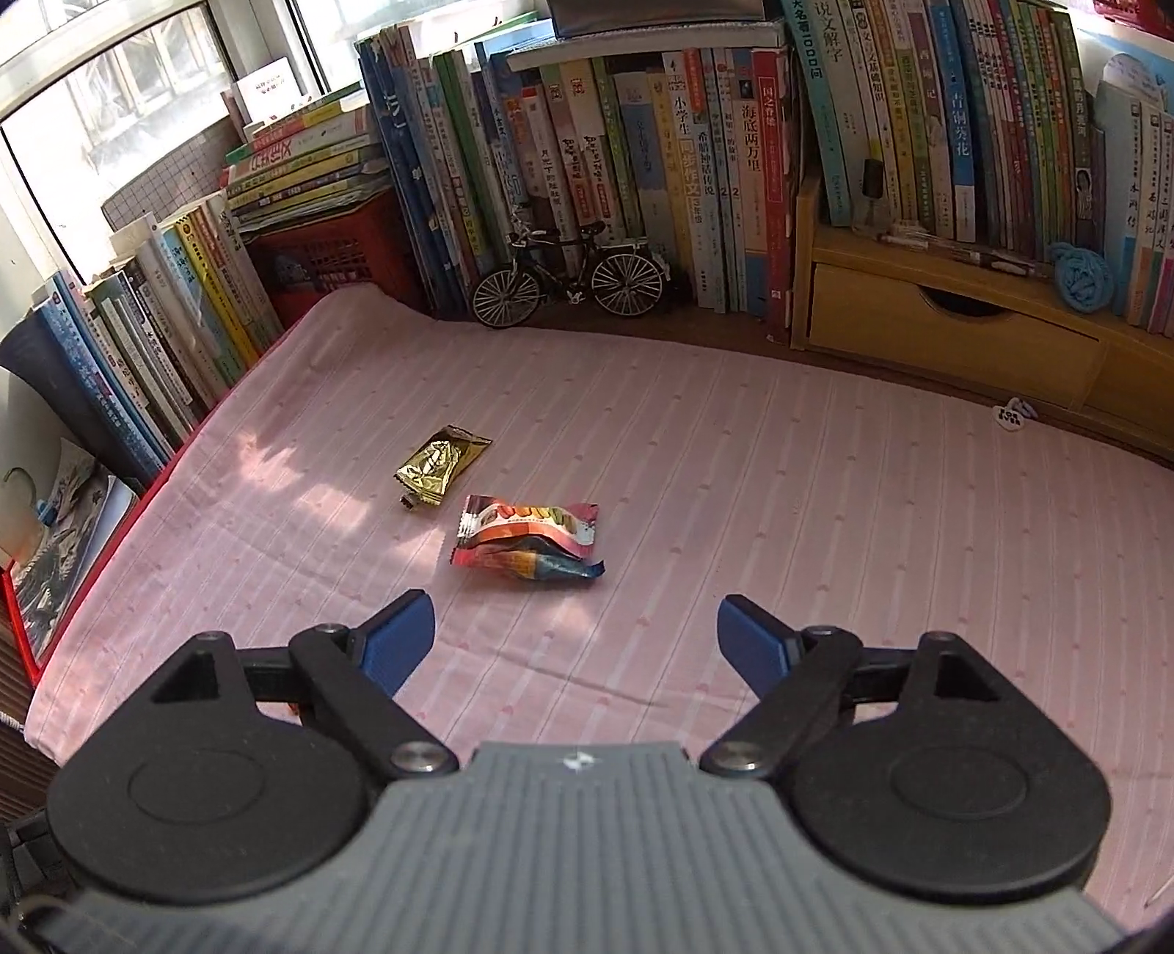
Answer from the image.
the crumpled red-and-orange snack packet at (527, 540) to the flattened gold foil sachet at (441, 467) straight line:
0.101 m
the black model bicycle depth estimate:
0.475 m
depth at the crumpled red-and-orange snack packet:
0.305 m
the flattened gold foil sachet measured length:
0.070 m
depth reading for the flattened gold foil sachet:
0.369 m
